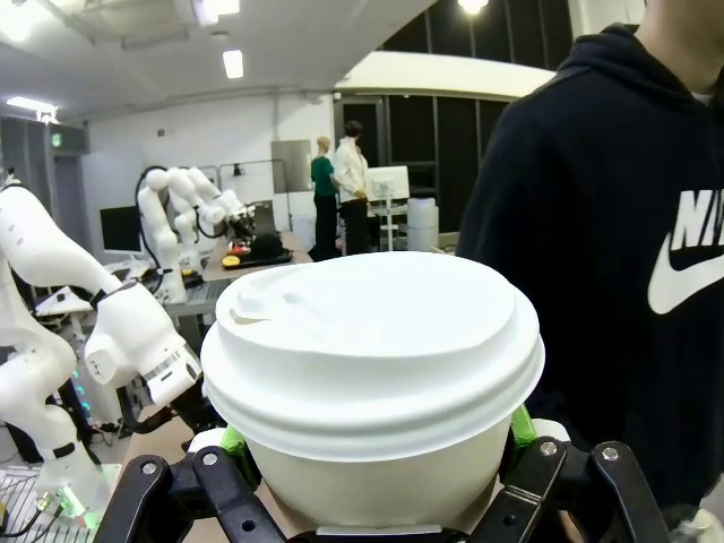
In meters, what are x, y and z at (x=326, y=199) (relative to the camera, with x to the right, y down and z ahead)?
(-0.410, -0.993, 4.872)

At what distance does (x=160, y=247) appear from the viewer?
78.88 inches

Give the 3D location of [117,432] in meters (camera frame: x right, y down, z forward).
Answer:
(-1.480, 0.912, 2.092)

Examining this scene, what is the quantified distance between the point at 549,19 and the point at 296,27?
17.629 feet

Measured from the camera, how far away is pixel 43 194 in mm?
4050

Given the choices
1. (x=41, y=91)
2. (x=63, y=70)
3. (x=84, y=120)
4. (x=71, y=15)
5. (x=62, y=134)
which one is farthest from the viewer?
(x=84, y=120)

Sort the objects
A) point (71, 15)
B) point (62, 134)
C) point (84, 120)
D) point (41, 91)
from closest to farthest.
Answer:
point (71, 15) < point (41, 91) < point (62, 134) < point (84, 120)

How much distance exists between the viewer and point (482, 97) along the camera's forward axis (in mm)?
6204

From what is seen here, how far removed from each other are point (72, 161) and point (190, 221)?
3841mm

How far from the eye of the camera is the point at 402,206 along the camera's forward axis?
568.3 cm

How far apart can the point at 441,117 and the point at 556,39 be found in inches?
108.48

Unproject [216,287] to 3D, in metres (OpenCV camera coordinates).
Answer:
(-0.842, 0.030, 2.322)

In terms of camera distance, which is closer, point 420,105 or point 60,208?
point 60,208

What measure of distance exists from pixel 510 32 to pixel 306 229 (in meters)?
4.848

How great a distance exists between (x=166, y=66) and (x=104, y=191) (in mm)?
2638

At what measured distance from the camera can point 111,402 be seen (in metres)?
2.135

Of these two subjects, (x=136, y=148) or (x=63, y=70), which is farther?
(x=136, y=148)

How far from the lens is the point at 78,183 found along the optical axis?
4988 mm

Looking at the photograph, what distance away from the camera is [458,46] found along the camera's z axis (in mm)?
5772

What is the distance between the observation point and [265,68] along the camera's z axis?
4.550m

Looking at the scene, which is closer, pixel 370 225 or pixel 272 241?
pixel 272 241

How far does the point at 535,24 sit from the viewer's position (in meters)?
5.787

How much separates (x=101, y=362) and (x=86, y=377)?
203.7 centimetres
